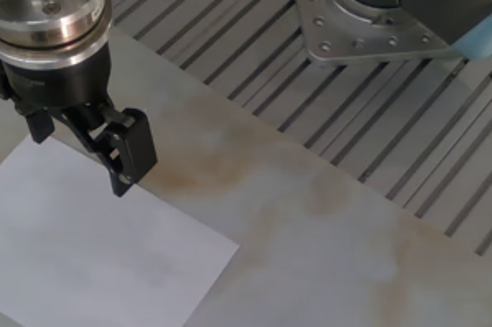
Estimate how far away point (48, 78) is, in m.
0.508
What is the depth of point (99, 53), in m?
0.520
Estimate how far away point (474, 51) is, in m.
0.886
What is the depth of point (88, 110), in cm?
54.9
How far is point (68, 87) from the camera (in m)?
0.519
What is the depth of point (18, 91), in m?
0.531
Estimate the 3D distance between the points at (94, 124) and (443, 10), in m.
0.507
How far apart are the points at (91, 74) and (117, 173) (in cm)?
9.3
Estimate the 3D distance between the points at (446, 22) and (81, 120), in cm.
51.6
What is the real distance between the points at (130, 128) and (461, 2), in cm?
48.9
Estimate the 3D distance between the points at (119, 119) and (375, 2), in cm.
56.1
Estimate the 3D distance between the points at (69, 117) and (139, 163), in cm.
6.2
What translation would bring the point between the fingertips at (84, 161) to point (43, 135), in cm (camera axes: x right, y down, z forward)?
-3.7, -2.4, 0.8
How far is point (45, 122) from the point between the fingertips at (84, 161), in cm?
4.8
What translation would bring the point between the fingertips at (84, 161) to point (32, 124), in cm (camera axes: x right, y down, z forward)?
-4.1, -3.0, -1.5
